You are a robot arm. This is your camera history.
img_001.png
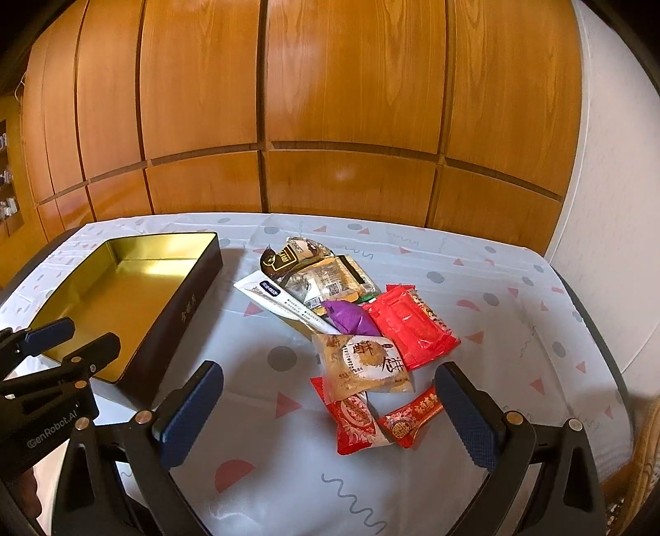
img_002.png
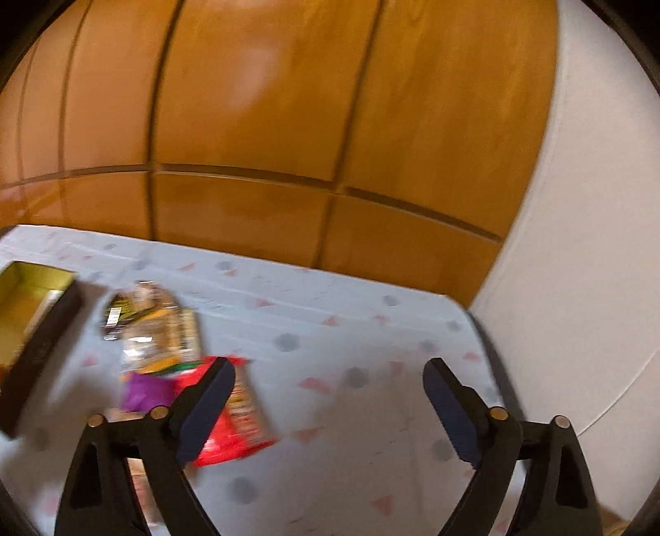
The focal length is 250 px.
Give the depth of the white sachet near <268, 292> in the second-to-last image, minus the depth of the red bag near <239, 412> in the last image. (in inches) 3.6 inches.
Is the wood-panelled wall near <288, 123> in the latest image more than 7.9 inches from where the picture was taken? Yes.
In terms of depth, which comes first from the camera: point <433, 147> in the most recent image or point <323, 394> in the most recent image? Point <323, 394> in the most recent image.
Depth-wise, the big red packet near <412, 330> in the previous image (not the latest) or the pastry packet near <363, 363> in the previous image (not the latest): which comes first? The pastry packet.
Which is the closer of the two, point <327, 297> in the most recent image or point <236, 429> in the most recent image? Point <236, 429> in the most recent image.
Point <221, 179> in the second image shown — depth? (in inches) 16.0 inches.
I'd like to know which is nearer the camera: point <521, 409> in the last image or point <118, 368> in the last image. Point <118, 368> in the last image.
